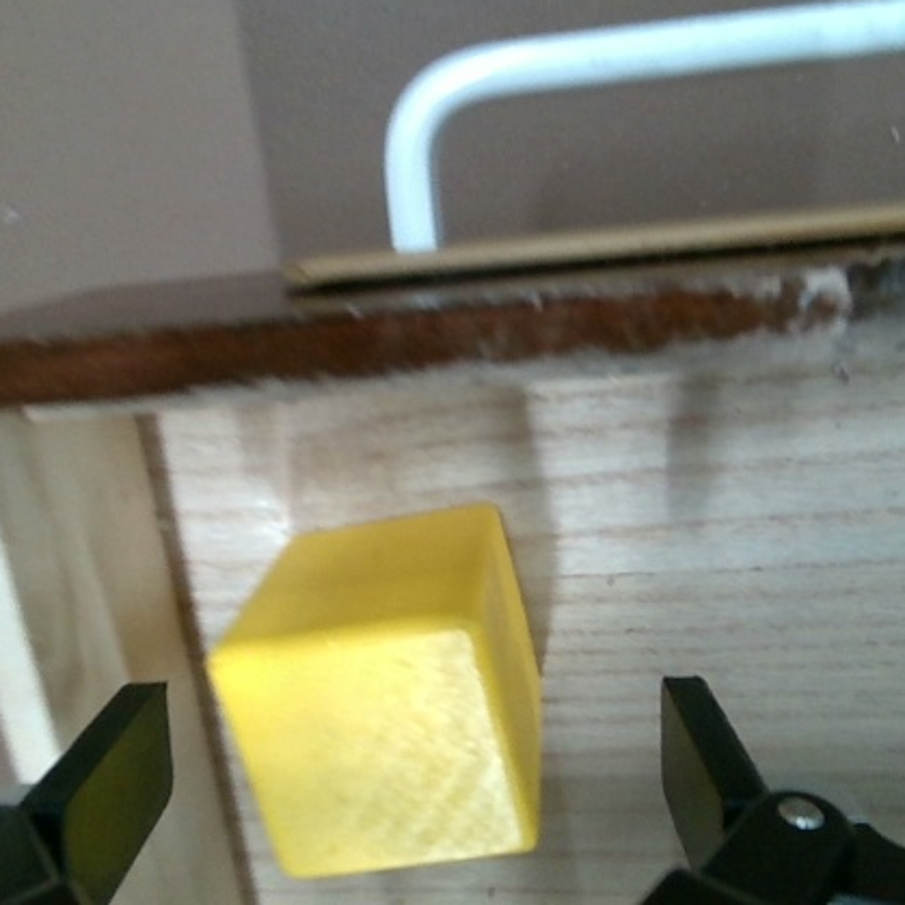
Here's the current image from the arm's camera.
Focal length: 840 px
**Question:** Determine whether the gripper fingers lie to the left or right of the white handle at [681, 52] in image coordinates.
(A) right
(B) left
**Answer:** B

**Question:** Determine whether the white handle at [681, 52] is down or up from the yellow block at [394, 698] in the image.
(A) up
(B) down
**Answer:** A

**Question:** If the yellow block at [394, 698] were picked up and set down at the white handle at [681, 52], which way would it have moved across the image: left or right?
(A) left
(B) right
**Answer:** B

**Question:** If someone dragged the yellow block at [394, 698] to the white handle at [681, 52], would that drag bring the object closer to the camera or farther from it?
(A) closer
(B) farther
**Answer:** B

